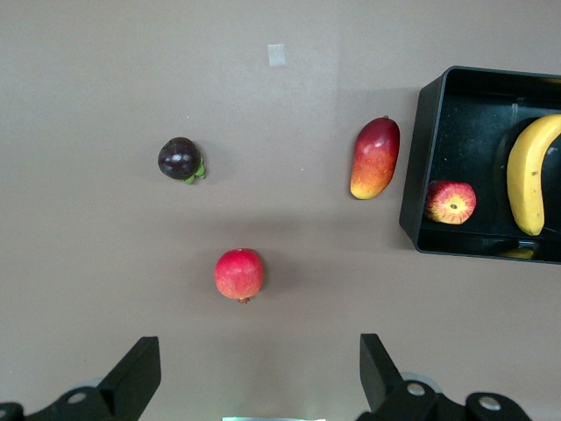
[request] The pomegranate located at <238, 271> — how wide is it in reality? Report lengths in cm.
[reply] Somewhere near 7.2cm.
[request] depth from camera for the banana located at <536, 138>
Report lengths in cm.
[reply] Depth: 49.0cm.
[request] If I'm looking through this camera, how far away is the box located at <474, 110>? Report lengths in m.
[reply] About 0.513m.
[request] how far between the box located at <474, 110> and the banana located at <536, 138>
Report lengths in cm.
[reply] About 9.4cm.
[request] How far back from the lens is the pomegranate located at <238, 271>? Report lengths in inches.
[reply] About 19.9in from the camera.
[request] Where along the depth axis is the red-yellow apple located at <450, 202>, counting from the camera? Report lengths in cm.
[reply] 48.2cm.
